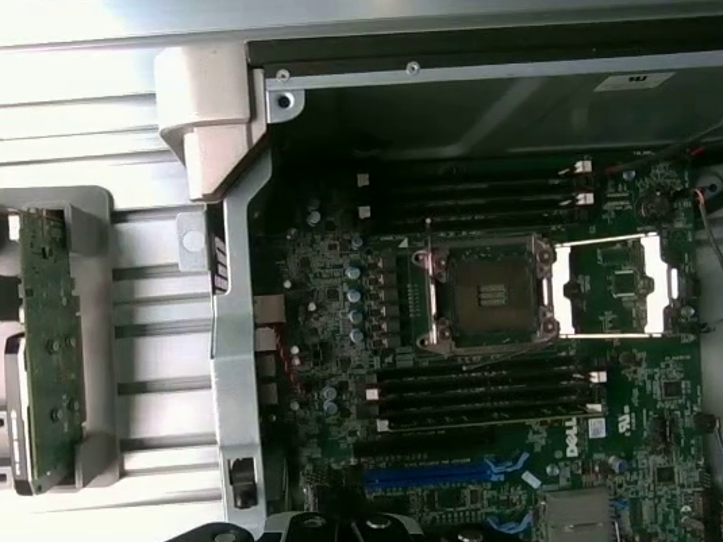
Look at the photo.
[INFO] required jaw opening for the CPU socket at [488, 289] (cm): 8
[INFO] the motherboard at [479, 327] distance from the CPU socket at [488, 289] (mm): 26
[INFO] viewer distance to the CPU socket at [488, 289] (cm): 35
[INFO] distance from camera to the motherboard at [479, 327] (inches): 14
